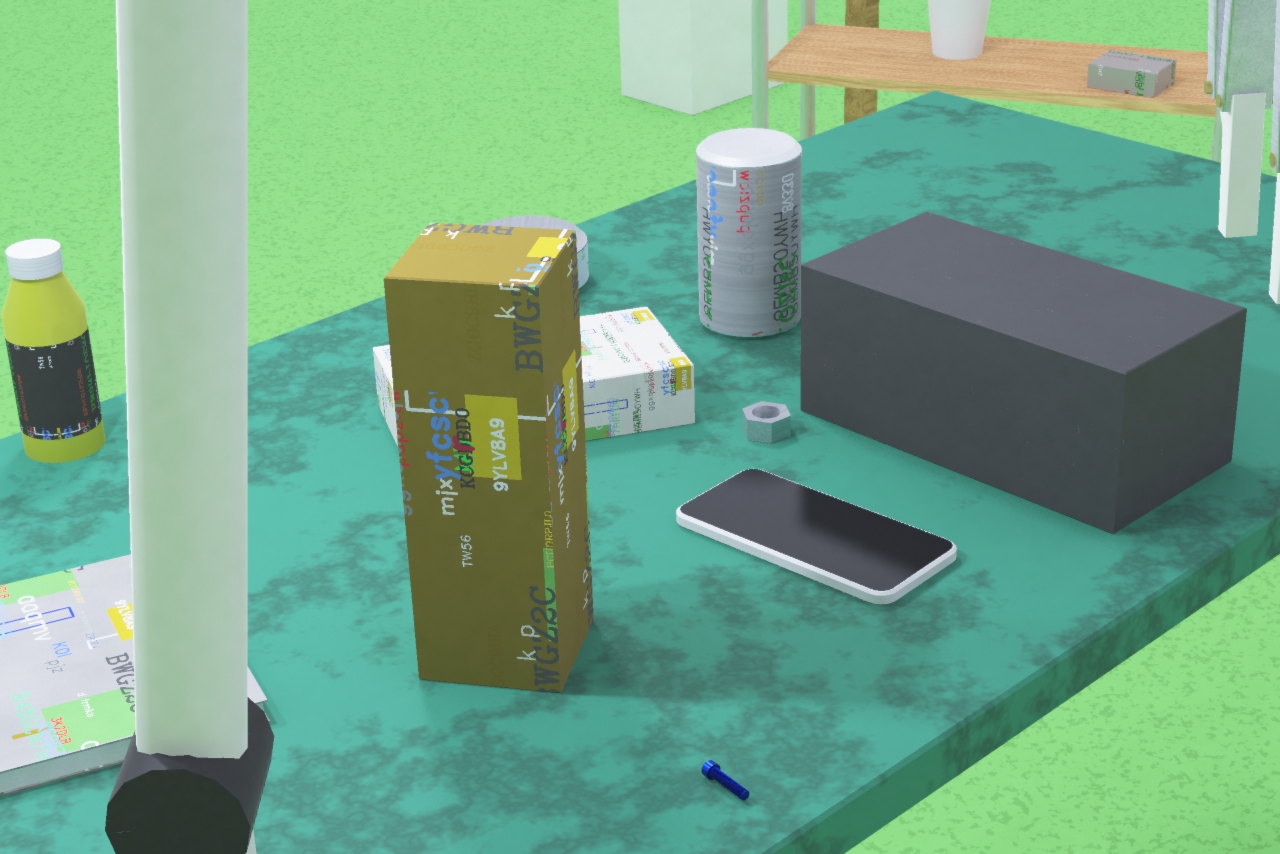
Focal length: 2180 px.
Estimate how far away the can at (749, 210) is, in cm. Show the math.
True size ≈ 13.3 cm
Opposite edges: (749, 128), (749, 339)
Size in the image = 339 − 128 = 211 px
Depth = focal length × true size ÷ size in the image = 2180 × 13.3 ÷ 211 = 137.4 cm
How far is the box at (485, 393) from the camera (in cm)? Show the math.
True size ≈ 22.0 cm
Opposite edges: (478, 225), (499, 686)
Size in the image = √((499 − 478)² + (686 − 225)²) = 461 px
Depth = focal length × true size ÷ size in the image = 2180 × 22.0 ÷ 461 = 104.0 cm
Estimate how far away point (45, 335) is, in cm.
123.4
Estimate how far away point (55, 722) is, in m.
1.004
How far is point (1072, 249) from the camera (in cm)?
151.6
